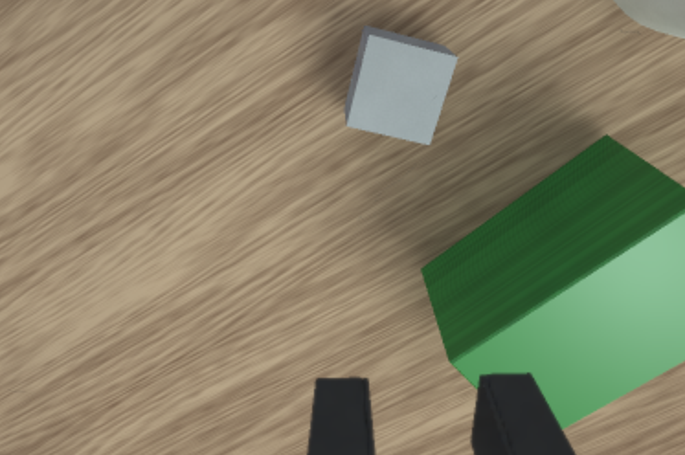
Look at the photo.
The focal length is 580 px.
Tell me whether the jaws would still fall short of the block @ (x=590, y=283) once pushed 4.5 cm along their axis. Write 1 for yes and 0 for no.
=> 1
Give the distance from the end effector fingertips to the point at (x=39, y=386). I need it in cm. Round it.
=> 25
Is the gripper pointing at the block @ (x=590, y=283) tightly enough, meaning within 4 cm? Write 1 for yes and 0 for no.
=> 0
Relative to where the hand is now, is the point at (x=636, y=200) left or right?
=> right
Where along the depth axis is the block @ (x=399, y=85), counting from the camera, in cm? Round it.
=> 20
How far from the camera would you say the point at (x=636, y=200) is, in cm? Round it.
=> 20
